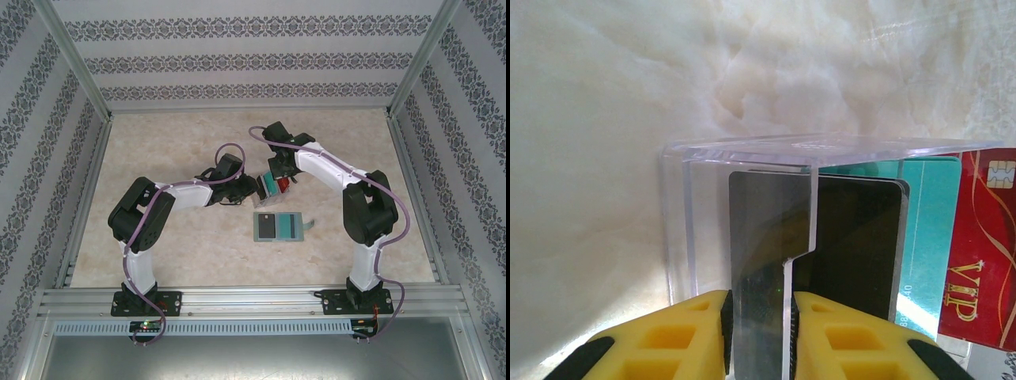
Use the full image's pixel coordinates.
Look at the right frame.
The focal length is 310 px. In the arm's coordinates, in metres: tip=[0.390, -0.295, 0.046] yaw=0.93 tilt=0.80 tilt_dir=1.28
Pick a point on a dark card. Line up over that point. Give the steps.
Dark card: pixel (858, 246)
Where the gripper would land: (760, 306)
Gap right in the image ~ 0.022 m
Gap up in the image ~ 0.019 m
Image right, in the arm's axes = (cos(yaw), sin(yaw)) = (cos(0.93), sin(0.93)) = (0.598, 0.802)
Image up, in the arm's axes = (-sin(yaw), cos(yaw)) = (-0.802, 0.598)
Move = gap right * image right + gap up * image up = 0.022 * (0.598, 0.802) + 0.019 * (-0.802, 0.598) = (-0.002, 0.029) m
New position = tip + move = (0.390, -0.295) + (-0.002, 0.029) = (0.388, -0.266) m
Distance to move = sqrt((-0.002)**2 + 0.029**2) = 0.029 m
Lined up already (within 0.02 m)? 0.029 >= 0.02, so no
